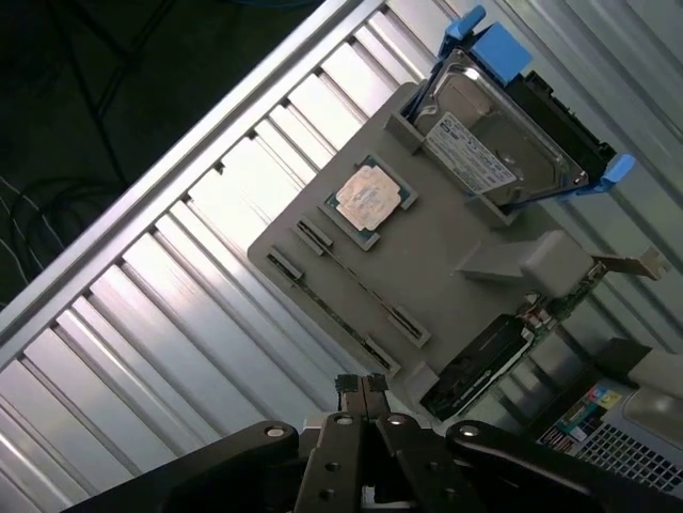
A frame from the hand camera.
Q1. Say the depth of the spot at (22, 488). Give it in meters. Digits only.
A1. 0.366

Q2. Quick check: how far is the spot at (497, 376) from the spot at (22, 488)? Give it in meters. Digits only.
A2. 0.414

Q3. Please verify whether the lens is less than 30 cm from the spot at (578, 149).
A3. yes

